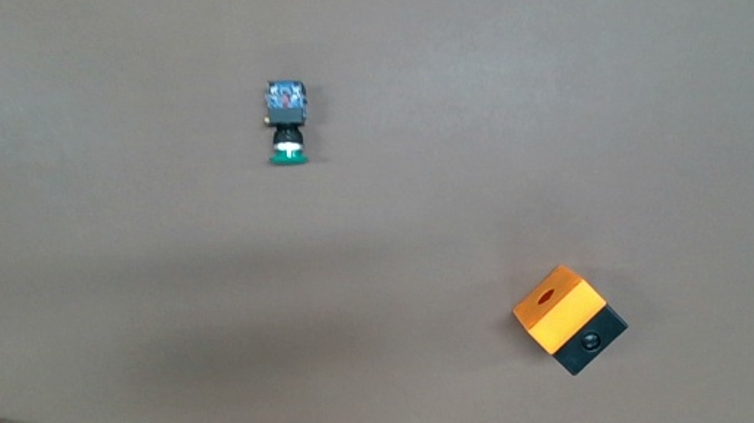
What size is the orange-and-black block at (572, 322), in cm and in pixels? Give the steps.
Physical span ≈ 9.2 cm
Opposite edges: (537, 285), (599, 351)
Apparent span = √((599 − 537)² + (351 − 285)²) = 91 px
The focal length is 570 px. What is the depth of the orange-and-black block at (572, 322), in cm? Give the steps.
Depth = focal length × physical span / apparent span = 570 × 9.2 / 91 = 57.6 cm
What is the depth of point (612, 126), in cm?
58.0
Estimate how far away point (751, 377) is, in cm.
62.7
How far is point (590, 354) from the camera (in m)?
0.543
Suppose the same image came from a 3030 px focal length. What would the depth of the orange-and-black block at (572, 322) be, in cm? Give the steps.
Depth = focal length × physical span / apparent span = 3030 × 9.2 / 91 = 306.3 cm
